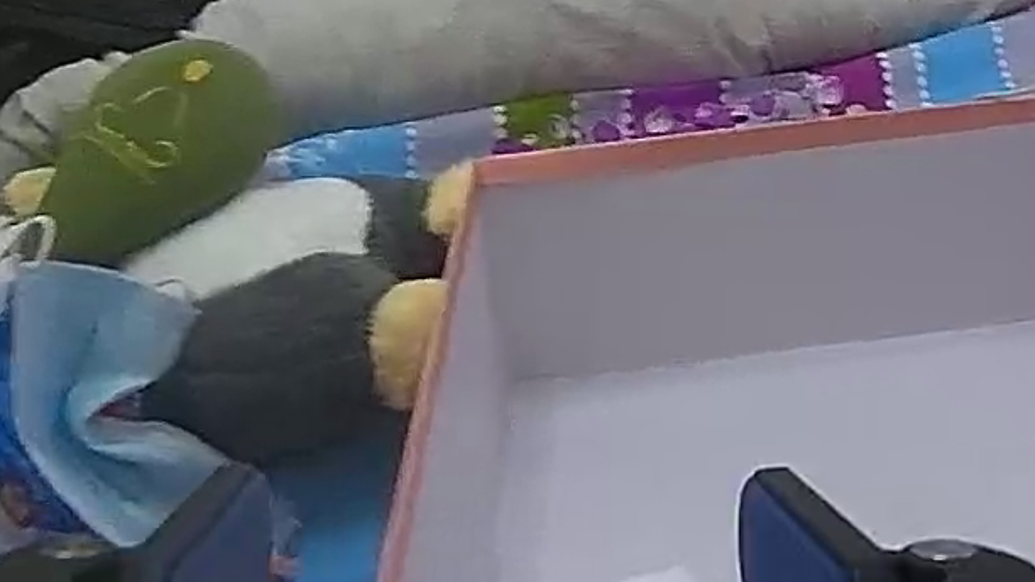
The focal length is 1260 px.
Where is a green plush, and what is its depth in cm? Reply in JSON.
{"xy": [178, 129], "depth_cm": 56.6}
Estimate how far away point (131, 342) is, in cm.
49.7
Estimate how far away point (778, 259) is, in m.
0.56
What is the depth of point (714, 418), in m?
0.55
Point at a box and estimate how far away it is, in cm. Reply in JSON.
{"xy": [1013, 327], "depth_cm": 56.7}
